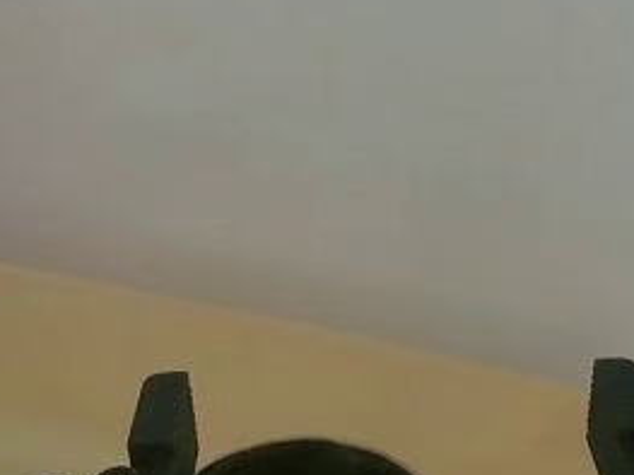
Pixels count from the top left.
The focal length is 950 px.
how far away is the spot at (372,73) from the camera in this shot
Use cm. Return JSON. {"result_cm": 36.2}
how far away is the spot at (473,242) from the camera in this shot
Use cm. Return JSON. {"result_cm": 39.1}
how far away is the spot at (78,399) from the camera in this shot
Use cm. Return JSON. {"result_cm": 36.2}
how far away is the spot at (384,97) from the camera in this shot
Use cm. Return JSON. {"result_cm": 36.6}
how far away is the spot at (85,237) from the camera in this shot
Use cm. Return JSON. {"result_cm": 43.0}
